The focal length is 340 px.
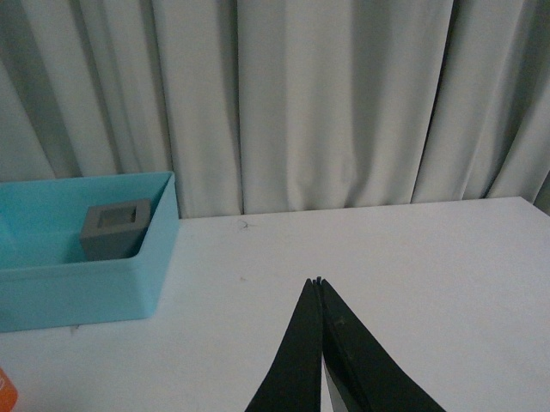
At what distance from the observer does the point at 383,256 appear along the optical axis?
20.99 inches

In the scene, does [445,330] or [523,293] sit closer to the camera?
[445,330]

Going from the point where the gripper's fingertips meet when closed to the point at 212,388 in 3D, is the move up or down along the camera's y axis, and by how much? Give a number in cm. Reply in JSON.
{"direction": "down", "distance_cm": 16.3}

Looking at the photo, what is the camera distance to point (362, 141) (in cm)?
58.9

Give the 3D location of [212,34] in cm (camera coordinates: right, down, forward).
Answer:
(-8.8, -24.6, 47.6)

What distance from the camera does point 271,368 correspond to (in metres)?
0.067

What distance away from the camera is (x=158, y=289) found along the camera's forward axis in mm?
458

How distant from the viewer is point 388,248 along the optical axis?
54.9 cm

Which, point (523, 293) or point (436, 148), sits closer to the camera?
point (523, 293)

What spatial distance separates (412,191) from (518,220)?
18.6cm

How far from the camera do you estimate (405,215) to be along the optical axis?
2.075 ft

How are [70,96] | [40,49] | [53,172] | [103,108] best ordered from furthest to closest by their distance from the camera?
[53,172] → [103,108] → [70,96] → [40,49]

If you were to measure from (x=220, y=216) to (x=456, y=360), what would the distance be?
0.431 m

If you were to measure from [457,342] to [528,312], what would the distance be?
4.70 inches

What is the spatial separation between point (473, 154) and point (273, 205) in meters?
0.366

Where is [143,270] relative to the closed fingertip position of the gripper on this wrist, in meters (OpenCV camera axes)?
(-0.162, 0.049, 0.299)

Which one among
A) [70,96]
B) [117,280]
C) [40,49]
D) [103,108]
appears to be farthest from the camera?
[103,108]

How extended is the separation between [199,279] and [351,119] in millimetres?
354

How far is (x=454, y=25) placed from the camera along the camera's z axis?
0.486 meters

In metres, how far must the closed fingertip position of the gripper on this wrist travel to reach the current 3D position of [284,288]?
0.388

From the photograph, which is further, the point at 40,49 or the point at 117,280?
the point at 40,49

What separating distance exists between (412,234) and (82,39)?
1.919 ft

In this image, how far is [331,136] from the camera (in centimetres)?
57.6

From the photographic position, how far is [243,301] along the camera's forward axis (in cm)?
45.9

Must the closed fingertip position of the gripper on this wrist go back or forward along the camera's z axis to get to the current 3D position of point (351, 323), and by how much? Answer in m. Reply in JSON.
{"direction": "back", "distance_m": 0.022}

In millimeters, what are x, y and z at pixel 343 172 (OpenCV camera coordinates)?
(123, -69, 621)

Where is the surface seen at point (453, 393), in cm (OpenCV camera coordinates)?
(18.1, 18.7, 34.5)
